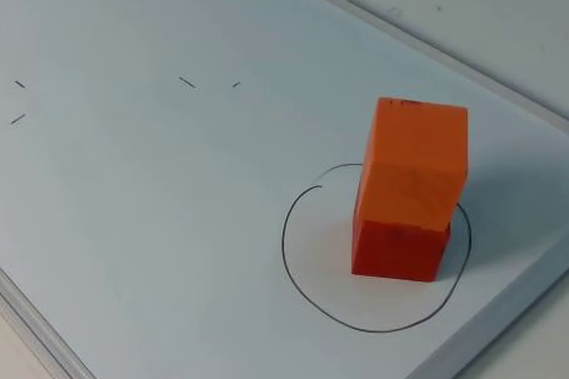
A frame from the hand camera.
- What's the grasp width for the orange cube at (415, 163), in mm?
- Somewhere near 52 mm.
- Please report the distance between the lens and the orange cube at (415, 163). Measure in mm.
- That's 404 mm.
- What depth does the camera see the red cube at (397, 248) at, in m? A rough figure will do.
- Roughly 0.45 m.
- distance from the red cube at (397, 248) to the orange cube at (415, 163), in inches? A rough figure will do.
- Roughly 3 in.
